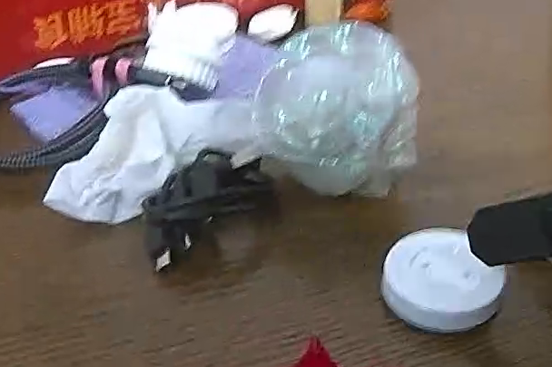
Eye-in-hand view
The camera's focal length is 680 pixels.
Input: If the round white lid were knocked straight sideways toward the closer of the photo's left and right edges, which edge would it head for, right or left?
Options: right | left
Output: right
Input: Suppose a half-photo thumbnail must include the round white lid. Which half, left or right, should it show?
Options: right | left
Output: right
